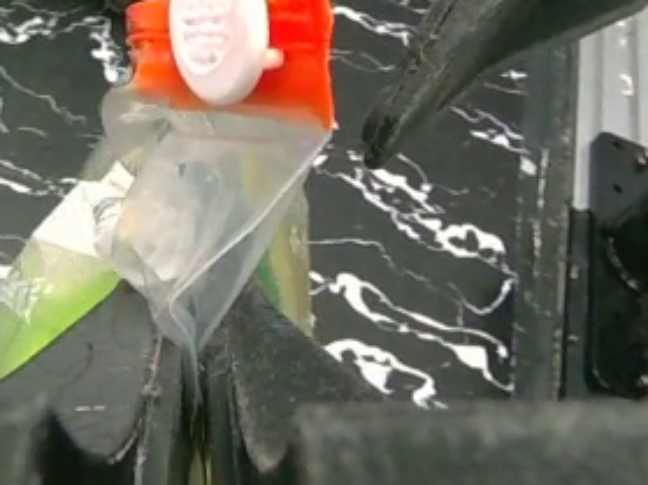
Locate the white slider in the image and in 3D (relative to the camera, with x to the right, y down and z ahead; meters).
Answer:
(228, 17), at (-0.011, -0.027, 0.105)

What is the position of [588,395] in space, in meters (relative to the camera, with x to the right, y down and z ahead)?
(0.143, 0.082, 0.531)

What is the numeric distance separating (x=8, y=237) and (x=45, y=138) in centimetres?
6.9

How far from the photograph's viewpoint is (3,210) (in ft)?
1.518

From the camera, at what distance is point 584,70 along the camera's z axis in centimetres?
69.8

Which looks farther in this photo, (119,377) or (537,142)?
(537,142)

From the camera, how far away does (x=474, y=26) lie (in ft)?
0.405

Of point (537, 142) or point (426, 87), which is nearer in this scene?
point (426, 87)

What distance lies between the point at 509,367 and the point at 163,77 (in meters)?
0.444

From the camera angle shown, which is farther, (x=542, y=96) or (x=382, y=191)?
(x=542, y=96)

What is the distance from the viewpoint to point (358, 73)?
24.01 inches

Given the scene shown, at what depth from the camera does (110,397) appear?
8.1 cm

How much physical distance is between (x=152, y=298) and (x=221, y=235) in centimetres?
1.1

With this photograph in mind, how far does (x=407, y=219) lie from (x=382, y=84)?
10.6 centimetres

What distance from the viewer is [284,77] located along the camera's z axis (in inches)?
4.33

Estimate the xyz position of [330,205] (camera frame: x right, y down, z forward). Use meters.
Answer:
(0.003, -0.023, 0.543)

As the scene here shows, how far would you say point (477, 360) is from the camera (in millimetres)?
524

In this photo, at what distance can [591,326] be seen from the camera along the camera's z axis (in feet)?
1.823
